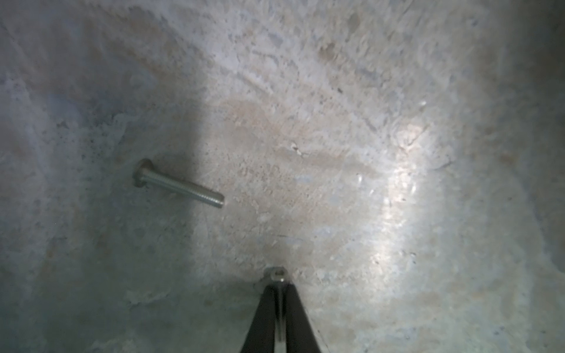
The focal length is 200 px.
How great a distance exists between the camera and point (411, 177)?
85mm

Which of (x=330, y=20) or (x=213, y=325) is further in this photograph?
(x=213, y=325)

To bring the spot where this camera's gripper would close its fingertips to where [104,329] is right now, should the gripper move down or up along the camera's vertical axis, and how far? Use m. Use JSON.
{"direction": "down", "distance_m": 0.027}

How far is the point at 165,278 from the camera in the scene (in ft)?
0.328

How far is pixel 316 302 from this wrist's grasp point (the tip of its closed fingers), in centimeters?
2.0

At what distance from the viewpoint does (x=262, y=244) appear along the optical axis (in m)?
0.094

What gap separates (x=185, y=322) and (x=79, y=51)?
127 mm

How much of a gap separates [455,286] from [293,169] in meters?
0.093

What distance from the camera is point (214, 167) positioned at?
0.289 ft

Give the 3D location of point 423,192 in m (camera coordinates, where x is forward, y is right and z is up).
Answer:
(0.086, 0.062, -0.006)

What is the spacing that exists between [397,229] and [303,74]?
7.5cm

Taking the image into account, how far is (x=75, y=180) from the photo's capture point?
92 millimetres

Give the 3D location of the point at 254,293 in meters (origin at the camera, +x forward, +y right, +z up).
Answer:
(0.099, -0.013, -0.054)

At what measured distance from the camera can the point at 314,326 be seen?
0.102m

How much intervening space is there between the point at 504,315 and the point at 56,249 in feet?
0.738

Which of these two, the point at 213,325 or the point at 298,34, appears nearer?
the point at 298,34

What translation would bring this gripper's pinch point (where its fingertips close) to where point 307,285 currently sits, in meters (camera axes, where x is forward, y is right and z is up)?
(0.002, 0.013, 0.001)

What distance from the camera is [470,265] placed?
91mm

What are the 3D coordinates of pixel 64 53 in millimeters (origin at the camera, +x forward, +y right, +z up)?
(82, -89, 49)

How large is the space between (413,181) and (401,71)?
43 millimetres

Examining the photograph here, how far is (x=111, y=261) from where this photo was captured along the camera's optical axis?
0.100 m

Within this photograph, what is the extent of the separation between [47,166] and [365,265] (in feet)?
0.508

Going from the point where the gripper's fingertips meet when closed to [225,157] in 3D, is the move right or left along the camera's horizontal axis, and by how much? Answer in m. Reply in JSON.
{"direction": "left", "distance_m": 0.024}

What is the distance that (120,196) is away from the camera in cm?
9.3

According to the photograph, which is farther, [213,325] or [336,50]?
[213,325]
